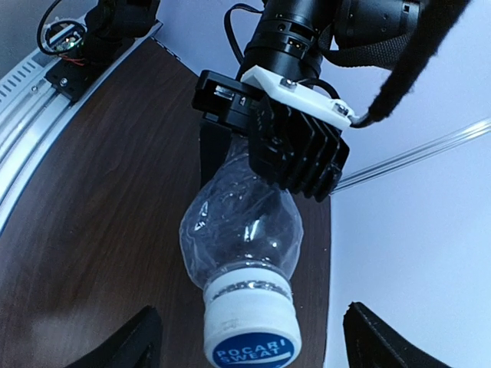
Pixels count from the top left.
> With respect to the picture, does the bottle head down or up to reach the cap at (251,323)?
down
> How does the bottle compare with the cap at (251,323) in distance from the camera? Answer farther or closer.
farther
